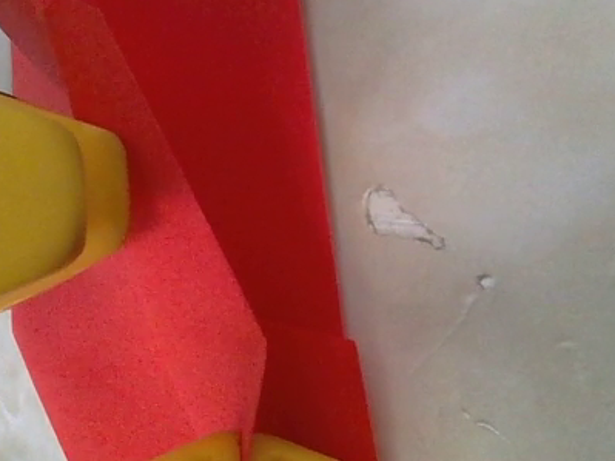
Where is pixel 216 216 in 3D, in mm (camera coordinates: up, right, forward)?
(2, -15, 97)

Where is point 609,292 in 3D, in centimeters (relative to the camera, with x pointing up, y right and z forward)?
(-0.6, 3.1, 6.7)

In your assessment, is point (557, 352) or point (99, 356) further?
point (99, 356)

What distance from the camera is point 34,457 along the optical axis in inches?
5.83

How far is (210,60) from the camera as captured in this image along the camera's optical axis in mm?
99

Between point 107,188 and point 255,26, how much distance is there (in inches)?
1.56

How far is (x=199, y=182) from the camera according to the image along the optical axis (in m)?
0.099

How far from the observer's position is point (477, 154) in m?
0.076

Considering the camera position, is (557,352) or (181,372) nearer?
(557,352)

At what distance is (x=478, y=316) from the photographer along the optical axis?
0.248ft

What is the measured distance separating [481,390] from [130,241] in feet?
0.220

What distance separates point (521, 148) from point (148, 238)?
6.4 cm

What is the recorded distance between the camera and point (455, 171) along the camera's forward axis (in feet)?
0.254

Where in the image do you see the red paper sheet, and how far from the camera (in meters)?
(190,168), 0.100 meters

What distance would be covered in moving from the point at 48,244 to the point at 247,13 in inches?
2.11

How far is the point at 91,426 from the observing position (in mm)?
126

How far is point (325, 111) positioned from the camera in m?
0.090

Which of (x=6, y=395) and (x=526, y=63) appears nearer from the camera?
(x=526, y=63)
